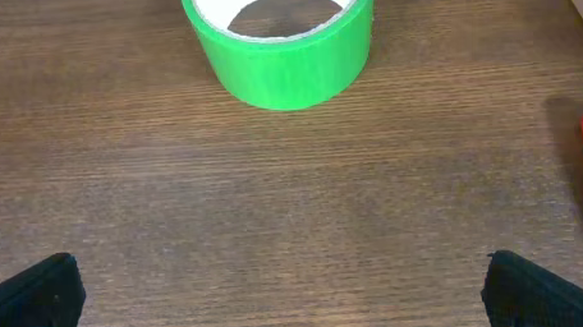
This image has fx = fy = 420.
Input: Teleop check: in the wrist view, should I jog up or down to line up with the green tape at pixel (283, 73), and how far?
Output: Up 1.3 centimeters
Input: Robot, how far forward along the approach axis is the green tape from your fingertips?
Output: 10.4 centimeters
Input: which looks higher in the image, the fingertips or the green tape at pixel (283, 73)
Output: The green tape at pixel (283, 73)
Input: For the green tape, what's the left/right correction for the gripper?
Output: Left 0.2 centimeters
